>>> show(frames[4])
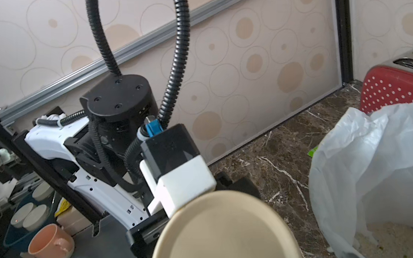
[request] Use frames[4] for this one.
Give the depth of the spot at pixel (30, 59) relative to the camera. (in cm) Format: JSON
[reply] {"result_cm": 62}
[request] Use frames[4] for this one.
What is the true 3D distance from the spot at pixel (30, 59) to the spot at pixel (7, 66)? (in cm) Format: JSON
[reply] {"result_cm": 5}
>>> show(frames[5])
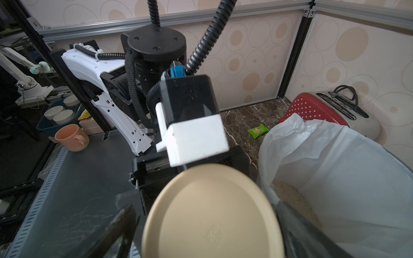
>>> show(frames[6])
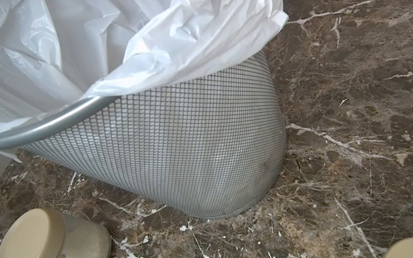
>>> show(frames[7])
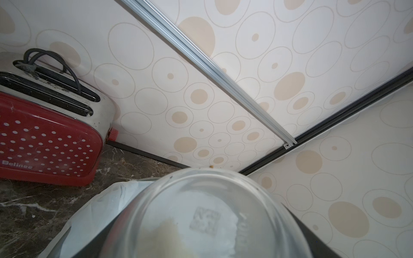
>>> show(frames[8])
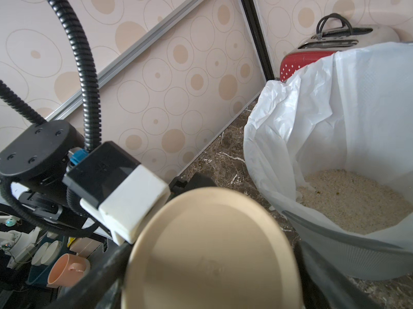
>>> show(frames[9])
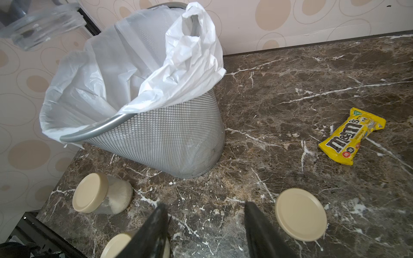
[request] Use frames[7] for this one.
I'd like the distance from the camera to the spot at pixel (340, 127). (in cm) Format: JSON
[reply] {"result_cm": 63}
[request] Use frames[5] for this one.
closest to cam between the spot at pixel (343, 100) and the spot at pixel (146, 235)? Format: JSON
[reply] {"result": "spot at pixel (146, 235)"}
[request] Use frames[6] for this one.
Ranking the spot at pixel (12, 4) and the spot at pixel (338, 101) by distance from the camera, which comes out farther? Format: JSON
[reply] {"result": "spot at pixel (338, 101)"}
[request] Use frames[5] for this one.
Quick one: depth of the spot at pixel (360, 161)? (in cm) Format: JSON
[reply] {"result_cm": 31}
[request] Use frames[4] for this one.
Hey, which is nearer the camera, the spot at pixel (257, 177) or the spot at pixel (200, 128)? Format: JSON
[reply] {"result": "spot at pixel (257, 177)"}
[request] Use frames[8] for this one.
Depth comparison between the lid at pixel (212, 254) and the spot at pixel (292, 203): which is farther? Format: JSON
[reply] {"result": "spot at pixel (292, 203)"}
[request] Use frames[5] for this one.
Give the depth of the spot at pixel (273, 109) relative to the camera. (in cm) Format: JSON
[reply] {"result_cm": 80}
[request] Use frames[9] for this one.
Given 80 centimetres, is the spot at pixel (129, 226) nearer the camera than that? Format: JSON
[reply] {"result": true}
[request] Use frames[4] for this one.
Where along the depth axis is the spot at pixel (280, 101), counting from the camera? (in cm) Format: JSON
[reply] {"result_cm": 90}
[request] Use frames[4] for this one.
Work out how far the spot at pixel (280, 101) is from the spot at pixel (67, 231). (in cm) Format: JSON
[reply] {"result_cm": 85}
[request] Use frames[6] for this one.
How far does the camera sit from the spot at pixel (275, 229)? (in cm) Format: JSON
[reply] {"result_cm": 35}
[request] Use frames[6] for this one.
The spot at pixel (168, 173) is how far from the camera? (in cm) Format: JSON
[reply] {"result_cm": 26}
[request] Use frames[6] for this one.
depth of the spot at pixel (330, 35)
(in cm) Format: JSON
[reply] {"result_cm": 45}
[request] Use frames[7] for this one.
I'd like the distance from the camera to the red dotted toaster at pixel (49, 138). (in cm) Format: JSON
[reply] {"result_cm": 29}
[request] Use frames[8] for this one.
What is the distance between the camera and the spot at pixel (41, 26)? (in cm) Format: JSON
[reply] {"result_cm": 46}
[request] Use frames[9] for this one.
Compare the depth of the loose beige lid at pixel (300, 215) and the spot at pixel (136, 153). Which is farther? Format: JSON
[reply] {"result": "loose beige lid at pixel (300, 215)"}
